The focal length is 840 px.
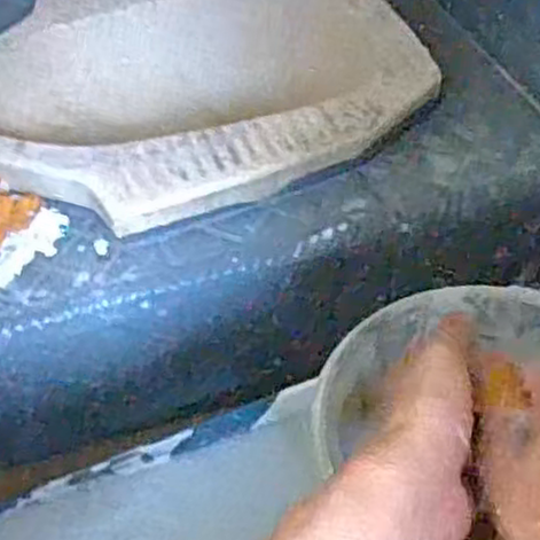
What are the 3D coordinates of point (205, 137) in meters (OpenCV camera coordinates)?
(-0.059, -0.121, 0.757)

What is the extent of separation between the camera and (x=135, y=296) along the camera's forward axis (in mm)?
710

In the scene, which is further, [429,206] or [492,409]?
[429,206]

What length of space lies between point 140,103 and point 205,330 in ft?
1.096

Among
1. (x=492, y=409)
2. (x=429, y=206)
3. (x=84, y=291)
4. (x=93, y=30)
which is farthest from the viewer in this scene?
(x=93, y=30)

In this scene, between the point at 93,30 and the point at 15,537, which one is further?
the point at 93,30

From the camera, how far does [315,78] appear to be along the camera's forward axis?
0.969 metres

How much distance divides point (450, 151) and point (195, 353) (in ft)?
1.011

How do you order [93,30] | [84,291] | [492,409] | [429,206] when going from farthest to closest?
[93,30], [429,206], [84,291], [492,409]

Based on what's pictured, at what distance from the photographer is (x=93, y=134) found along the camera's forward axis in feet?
3.080

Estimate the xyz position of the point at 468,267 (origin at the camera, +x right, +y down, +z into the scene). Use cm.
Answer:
(17.7, -0.2, 75.7)

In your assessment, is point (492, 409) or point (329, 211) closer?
point (492, 409)

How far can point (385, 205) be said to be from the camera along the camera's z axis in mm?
772

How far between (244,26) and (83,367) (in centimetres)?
45.8

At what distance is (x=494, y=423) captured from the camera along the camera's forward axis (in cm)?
45.6

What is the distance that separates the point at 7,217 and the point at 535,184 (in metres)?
0.481

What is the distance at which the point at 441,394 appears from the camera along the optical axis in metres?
0.420

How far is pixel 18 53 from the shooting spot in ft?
2.907

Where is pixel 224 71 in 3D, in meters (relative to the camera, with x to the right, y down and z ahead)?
(-0.054, -0.232, 0.969)

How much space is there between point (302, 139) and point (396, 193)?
0.335 ft

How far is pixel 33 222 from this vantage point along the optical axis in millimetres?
740

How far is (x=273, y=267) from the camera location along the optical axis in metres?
0.736

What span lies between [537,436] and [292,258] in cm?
33.7
